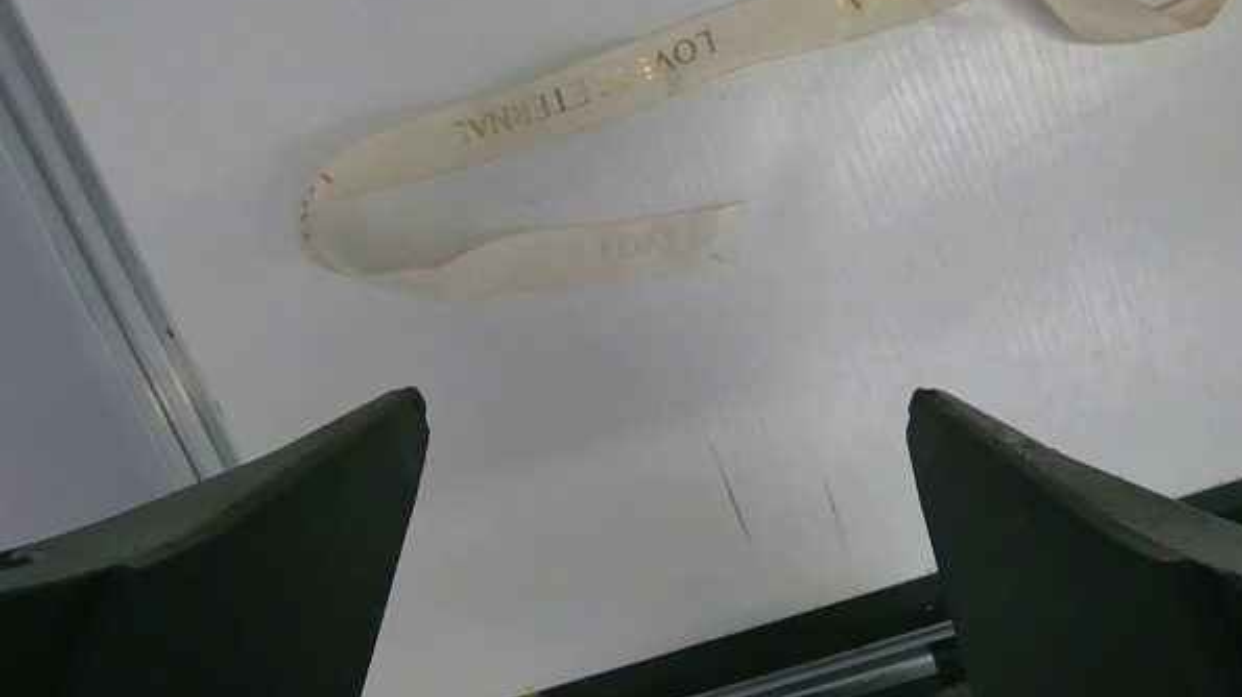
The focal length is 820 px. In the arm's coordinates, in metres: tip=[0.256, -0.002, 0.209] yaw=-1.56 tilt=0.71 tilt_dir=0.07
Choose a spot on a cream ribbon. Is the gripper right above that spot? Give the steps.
Cream ribbon: at (861, 3)
Where the gripper would land: (696, 274)
Offset right in the image ≈ 0.063 m
Offset up in the image ≈ 0.105 m
Image right, in the arm's axes = (cos(yaw), sin(yaw)) = (cos(-1.56), sin(-1.56)) = (0.011, -1.000)
Image up, in the arm's axes = (-sin(yaw), cos(yaw)) = (1.000, 0.011)
Move = offset right × image right + offset up × image up = 0.063 × (0.011, -1.000) + 0.105 × (1.000, 0.011) = (0.106, -0.062) m
Target = tip + move = (0.256, -0.002) + (0.106, -0.062) = (0.362, -0.064) m
Distance to move = √(0.106² + (-0.062)²) = 0.123 m
Lined up (within 0.02 m)? 0.123 ≥ 0.02, so no
